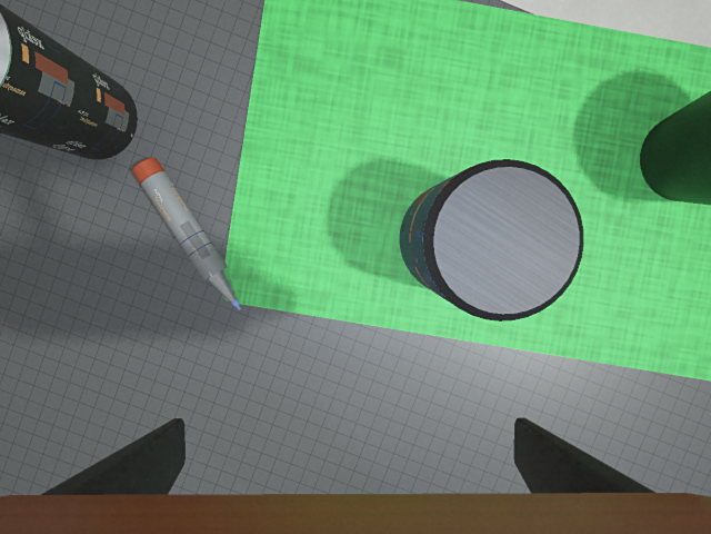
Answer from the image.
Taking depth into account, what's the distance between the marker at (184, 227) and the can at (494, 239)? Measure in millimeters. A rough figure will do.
I'd say 191 mm.
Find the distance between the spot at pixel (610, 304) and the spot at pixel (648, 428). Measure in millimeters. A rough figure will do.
That's roughly 92 mm.
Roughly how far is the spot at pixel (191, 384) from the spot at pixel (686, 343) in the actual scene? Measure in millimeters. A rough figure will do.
They're about 336 mm apart.
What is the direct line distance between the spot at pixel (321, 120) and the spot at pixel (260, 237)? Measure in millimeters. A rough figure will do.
About 86 mm apart.
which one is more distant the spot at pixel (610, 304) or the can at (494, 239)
The more distant is the spot at pixel (610, 304).
